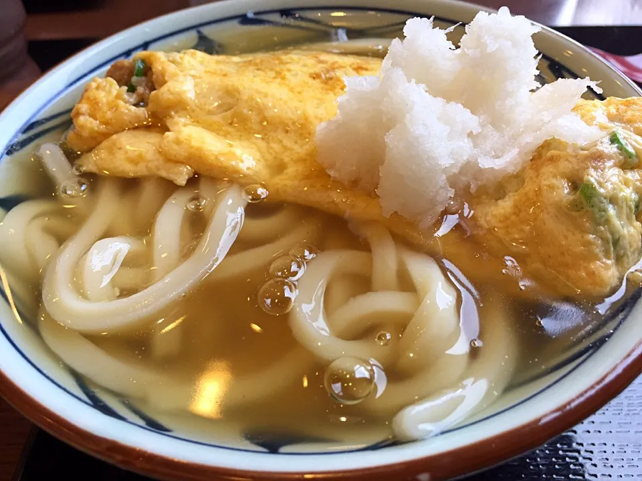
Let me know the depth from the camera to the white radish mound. Maybe 23 centimeters.
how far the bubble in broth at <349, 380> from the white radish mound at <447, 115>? Around 8 centimeters, point to point.
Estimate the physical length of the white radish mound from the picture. It comes to about 8 centimeters.
